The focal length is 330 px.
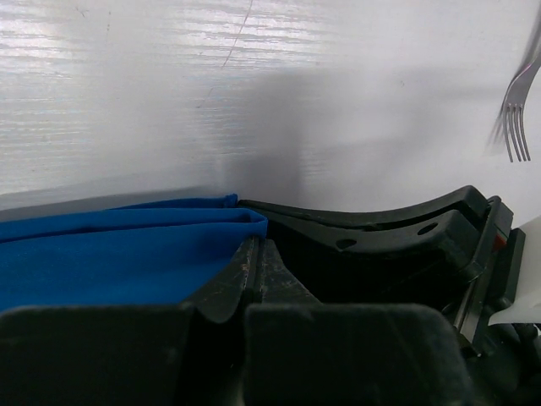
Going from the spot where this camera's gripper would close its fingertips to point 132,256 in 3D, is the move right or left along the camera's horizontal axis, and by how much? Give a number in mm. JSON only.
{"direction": "left", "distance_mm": 58}

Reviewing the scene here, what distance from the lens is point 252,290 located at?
0.280 ft

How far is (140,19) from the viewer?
13.9cm

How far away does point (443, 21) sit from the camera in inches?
7.84

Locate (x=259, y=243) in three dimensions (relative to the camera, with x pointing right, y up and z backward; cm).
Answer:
(-0.6, -1.4, -13.3)

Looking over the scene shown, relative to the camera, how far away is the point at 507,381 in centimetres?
11.4

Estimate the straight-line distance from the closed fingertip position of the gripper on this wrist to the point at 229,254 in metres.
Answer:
0.017

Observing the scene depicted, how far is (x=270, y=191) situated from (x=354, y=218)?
0.062 metres

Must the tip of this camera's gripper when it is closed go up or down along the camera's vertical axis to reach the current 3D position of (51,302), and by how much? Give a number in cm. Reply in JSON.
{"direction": "down", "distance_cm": 2.6}

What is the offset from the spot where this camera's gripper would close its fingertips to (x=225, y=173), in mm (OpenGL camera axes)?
(-21, 35, -34)

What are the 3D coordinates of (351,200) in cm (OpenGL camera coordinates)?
(5.4, 0.5, -22.9)

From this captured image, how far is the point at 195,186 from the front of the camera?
0.590 ft

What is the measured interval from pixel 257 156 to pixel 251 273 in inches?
3.97

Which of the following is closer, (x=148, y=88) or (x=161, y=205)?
(x=148, y=88)

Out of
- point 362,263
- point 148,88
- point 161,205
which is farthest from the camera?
point 161,205

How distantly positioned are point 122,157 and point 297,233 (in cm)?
9.2

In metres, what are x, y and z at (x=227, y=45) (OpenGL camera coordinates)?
(-0.022, 0.078, -0.157)

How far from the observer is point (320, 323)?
3.2 cm

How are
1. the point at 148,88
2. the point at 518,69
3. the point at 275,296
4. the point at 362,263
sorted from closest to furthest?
the point at 275,296 → the point at 362,263 → the point at 148,88 → the point at 518,69

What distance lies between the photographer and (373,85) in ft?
0.650

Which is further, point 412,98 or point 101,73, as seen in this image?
point 412,98

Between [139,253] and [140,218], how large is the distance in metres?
0.016

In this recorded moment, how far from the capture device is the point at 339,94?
192 millimetres

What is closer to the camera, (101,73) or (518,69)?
(101,73)

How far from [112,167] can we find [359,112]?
14.3 centimetres

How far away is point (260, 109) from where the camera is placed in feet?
0.580

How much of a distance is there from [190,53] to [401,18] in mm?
122
